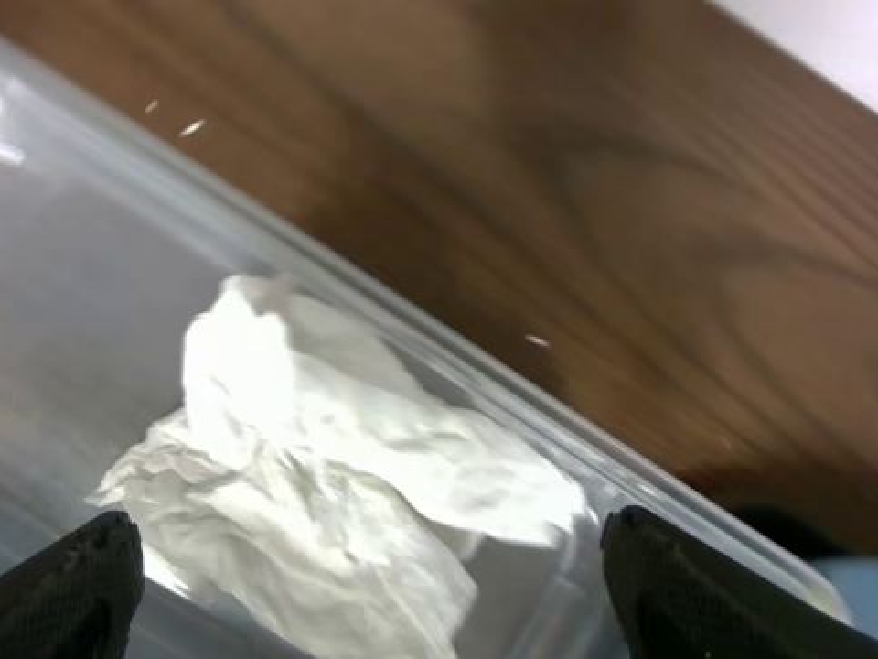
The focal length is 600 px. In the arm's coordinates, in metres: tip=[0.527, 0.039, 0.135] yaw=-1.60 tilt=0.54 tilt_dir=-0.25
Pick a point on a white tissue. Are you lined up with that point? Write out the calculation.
White tissue: pixel (280, 487)
Where the gripper would land: (322, 447)
Offset right in the image: about -0.015 m
Offset up in the image: about -0.014 m
Image right, in the arm's axes = (cos(yaw), sin(yaw)) = (cos(-1.60), sin(-1.60)) = (-0.029, -1.000)
Image up, in the arm's axes = (-sin(yaw), cos(yaw)) = (1.000, -0.029)
Move = offset right * image right + offset up * image up = -0.015 * (-0.029, -1.000) + (-0.014) * (1.000, -0.029) = (-0.014, 0.015) m
New position = tip + move = (0.527, 0.039) + (-0.014, 0.015) = (0.513, 0.054) m
Length of the move = sqrt((-0.014)^2 + 0.015^2) = 0.021 m
Lined up (within 0.02 m)? 0.021 >= 0.02, so no
